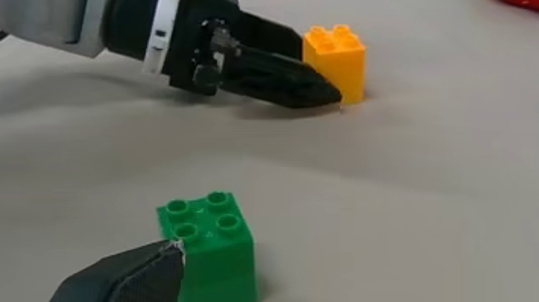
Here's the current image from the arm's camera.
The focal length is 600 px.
- I need the length of the orange-yellow cube @ (334, 50). [m]
- around 0.046 meters
- Need depth of the orange-yellow cube @ (334, 50) from the camera. [m]
- 0.356 meters or so.
- Next, the distance between the orange-yellow cube @ (334, 50) and the green cube @ (210, 225). [m]
- 0.169 meters
